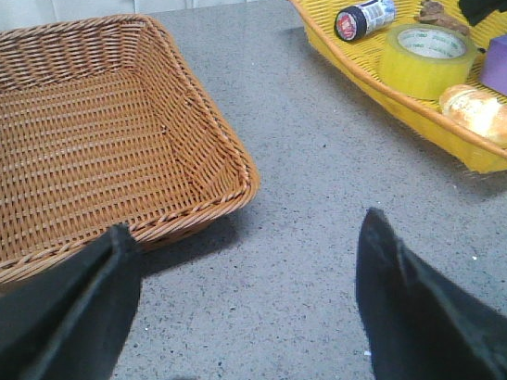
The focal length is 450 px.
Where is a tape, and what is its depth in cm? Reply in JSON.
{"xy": [426, 58], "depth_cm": 52.9}
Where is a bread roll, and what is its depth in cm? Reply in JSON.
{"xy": [474, 108], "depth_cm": 45.5}
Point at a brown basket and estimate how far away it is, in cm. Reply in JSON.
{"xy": [93, 130], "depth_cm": 47.5}
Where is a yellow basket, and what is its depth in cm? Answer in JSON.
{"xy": [319, 3], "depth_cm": 64.4}
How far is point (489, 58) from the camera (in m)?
0.570
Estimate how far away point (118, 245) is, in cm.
9.8
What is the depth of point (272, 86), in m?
0.579
